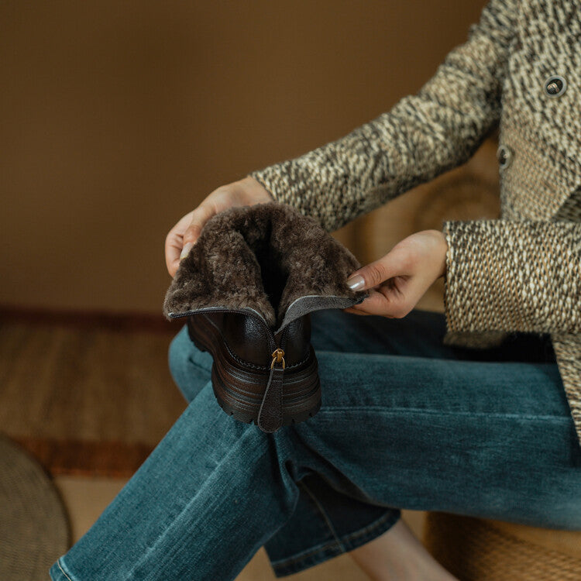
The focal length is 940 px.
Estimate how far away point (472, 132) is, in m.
1.150
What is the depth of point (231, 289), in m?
0.811
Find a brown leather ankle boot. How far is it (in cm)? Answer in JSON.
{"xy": [261, 307], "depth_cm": 80.2}
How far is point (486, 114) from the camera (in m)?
1.144
